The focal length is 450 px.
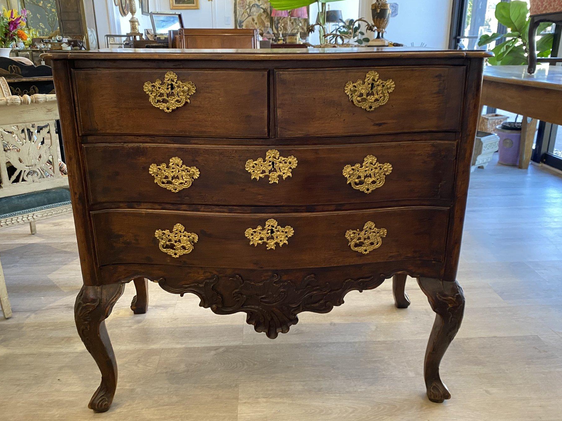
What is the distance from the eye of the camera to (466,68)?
1.01 meters

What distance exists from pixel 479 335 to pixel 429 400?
0.43 metres

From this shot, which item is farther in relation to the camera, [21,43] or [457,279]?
[21,43]

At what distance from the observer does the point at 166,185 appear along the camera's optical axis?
1.08 meters

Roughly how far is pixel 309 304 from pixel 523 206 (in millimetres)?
2288

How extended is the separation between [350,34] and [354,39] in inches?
43.0

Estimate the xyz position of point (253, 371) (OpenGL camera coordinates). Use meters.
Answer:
(-0.09, -0.54, -1.50)

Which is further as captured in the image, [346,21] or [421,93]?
[346,21]

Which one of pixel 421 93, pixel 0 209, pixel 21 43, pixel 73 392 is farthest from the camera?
pixel 21 43

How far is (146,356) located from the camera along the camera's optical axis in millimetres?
1572

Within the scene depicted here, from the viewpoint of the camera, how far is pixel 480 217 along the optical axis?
2787 mm

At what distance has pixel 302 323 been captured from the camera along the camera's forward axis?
1763 mm

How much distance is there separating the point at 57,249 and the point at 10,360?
0.93 metres

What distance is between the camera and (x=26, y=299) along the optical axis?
193 centimetres

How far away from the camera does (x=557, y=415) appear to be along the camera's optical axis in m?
1.31

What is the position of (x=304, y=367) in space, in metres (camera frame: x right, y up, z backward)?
(0.08, -0.53, -1.52)

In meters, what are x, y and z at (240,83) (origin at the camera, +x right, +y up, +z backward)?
(-0.09, 0.28, -0.99)

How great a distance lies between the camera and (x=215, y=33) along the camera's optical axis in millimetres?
1806

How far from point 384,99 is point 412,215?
312 mm

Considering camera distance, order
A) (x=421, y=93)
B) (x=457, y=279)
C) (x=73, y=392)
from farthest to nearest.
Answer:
(x=457, y=279), (x=73, y=392), (x=421, y=93)

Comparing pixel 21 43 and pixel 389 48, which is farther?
pixel 21 43

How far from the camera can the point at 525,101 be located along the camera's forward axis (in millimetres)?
1601

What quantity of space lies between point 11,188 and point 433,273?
1552 mm
